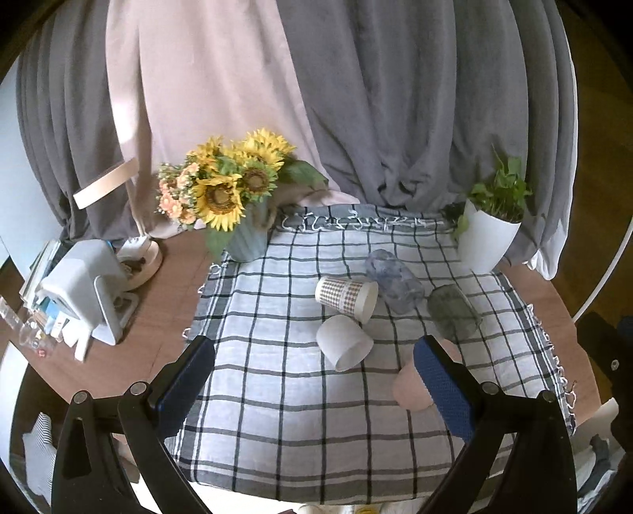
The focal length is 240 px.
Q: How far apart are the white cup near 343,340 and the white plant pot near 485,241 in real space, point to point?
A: 14.8 inches
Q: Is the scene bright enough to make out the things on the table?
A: Yes, it's well lit.
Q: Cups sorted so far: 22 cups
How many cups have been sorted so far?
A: 22 cups
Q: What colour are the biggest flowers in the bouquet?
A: Yellow
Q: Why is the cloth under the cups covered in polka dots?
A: It isn't; it has a checked pattern.
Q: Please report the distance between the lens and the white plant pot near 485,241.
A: 16.7 inches
